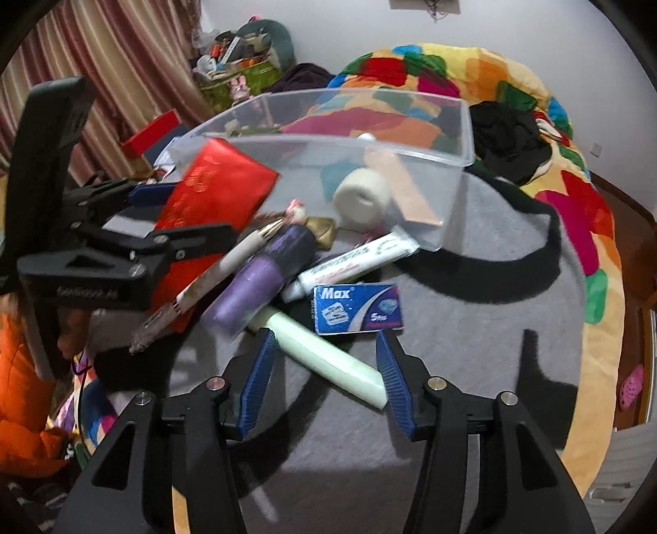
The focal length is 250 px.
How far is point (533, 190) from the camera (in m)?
0.34
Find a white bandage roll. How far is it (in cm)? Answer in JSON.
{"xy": [364, 197], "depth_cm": 15.9}
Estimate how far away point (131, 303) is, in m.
0.08
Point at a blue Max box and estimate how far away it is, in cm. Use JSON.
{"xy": [343, 308], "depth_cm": 13.4}
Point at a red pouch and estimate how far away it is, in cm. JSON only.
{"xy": [224, 186], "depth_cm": 13.9}
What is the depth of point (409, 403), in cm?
6.8
